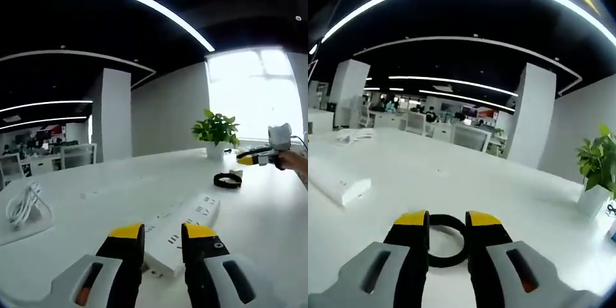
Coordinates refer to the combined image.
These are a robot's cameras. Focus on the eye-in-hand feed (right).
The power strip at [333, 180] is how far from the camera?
Maybe 17.7 cm.
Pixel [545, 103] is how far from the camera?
Maybe 221.4 cm.
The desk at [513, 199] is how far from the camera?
Maybe 40.3 cm.
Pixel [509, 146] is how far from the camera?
Maybe 255.5 cm.
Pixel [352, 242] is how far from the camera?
Maybe 11.2 cm.
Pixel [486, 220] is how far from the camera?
Maybe 10.4 cm.
